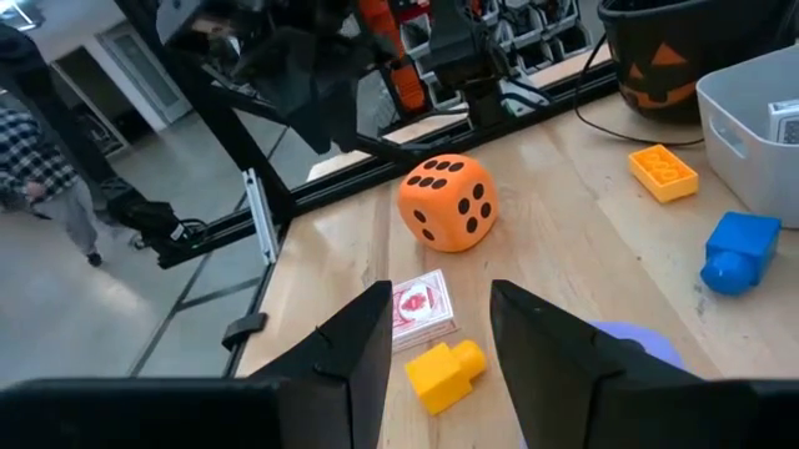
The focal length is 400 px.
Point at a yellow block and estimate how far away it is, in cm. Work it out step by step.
Location: (667, 176)
Edge pixels: (647, 188), (677, 158)
Size in the image = sqrt((677 - 647)^2 + (188 - 158)^2) = 42 px
Physical size ≈ 4.0 cm
Distance = focal length * physical size / size in the image = 400 * 4.0 / 42 = 38.1 cm
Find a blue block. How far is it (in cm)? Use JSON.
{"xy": [742, 242], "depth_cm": 27.6}
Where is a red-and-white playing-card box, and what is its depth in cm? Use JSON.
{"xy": [422, 306], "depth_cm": 37.7}
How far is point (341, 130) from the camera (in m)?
0.299
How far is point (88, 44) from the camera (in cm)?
453.9
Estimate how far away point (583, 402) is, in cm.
6.1
